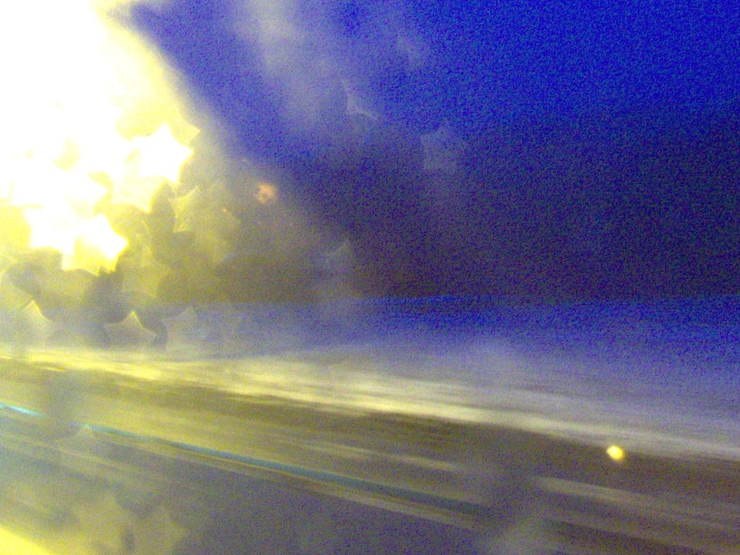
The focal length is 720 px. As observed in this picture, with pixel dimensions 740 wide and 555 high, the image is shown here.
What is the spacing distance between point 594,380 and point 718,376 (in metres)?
2.08

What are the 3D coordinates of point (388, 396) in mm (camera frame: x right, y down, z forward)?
(251, 1572, 9730)

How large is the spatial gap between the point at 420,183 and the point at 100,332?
2742 cm

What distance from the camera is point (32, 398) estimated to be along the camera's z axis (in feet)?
34.5

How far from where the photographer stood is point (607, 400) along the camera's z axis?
30.9 ft

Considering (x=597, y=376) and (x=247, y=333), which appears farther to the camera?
(x=247, y=333)

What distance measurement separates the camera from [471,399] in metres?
9.56

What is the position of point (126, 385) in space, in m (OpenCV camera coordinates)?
(-3.54, 1.53, 10.47)

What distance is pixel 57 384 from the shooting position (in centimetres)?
1138

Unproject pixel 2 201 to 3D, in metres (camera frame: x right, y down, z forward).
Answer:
(-6.75, -1.35, 13.31)

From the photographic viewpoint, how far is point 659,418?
8.16 metres

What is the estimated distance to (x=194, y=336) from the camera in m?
24.4

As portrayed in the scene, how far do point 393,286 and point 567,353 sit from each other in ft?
180

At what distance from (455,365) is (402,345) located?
14.5 feet

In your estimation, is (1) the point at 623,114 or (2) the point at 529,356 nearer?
(1) the point at 623,114

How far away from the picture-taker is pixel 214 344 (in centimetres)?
2091

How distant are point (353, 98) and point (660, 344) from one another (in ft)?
51.7

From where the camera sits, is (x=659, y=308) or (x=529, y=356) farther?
(x=659, y=308)

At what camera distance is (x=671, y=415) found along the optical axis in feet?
27.7

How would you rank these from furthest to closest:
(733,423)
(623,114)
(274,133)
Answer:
(733,423)
(274,133)
(623,114)

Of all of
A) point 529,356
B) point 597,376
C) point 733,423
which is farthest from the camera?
point 529,356

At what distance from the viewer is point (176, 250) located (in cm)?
6926

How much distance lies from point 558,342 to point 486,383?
646cm
